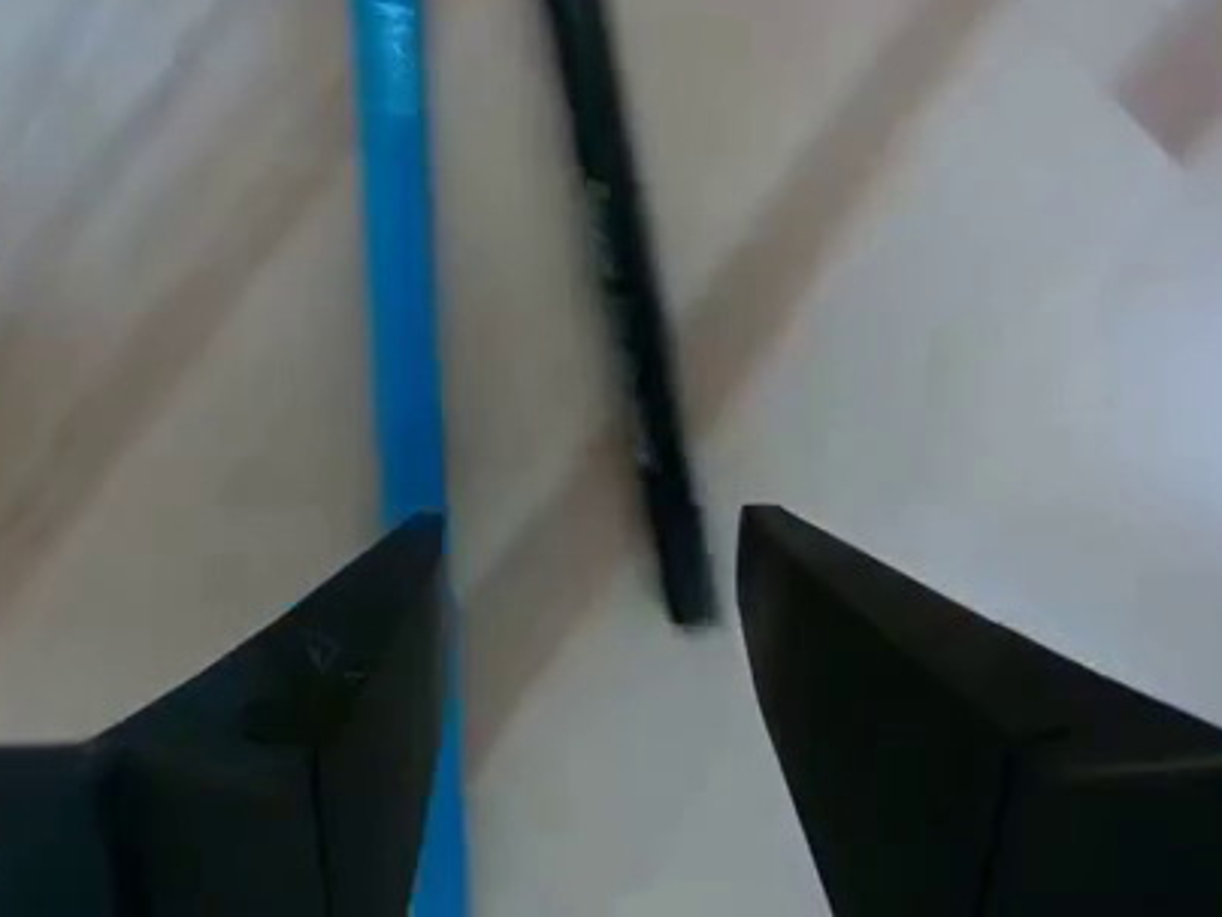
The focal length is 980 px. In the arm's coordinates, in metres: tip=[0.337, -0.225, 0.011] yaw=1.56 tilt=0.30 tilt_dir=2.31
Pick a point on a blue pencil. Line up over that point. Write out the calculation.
Blue pencil: pixel (394, 192)
Spot straight below the gripper: (556, 517)
Error right in the picture ≈ -0.019 m
Error up in the picture ≈ 0.040 m
Picture right, in the arm's axes = (cos(yaw), sin(yaw)) = (cos(1.56), sin(1.56)) = (0.011, 1.000)
Picture up, in the arm's axes = (-sin(yaw), cos(yaw)) = (-1.000, 0.011)
Move = error right × picture right + error up × picture up = -0.019 × (0.011, 1.000) + 0.040 × (-1.000, 0.011) = (-0.040, -0.019) m
Target = tip + move = (0.337, -0.225) + (-0.040, -0.019) = (0.297, -0.244) m
Length of the move = √((-0.040)² + (-0.019)²) = 0.044 m
Lined up before the move (within 0.02 m)? 0.044 ≥ 0.02, so no
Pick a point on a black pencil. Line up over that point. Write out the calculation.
Black pencil: pixel (609, 225)
Spot straight below the gripper: (556, 517)
Error right in the picture ≈ 0.006 m
Error up in the picture ≈ 0.036 m
Picture right, in the arm's axes = (cos(yaw), sin(yaw)) = (cos(1.56), sin(1.56)) = (0.011, 1.000)
Picture up, in the arm's axes = (-sin(yaw), cos(yaw)) = (-1.000, 0.011)
Move = error right × picture right + error up × picture up = 0.006 × (0.011, 1.000) + 0.036 × (-1.000, 0.011) = (-0.036, 0.006) m
Target = tip + move = (0.337, -0.225) + (-0.036, 0.006) = (0.301, -0.219) m
Length of the move = √((-0.036)² + 0.006²) = 0.036 m
Lined up before the move (within 0.02 m)? 0.036 ≥ 0.02, so no
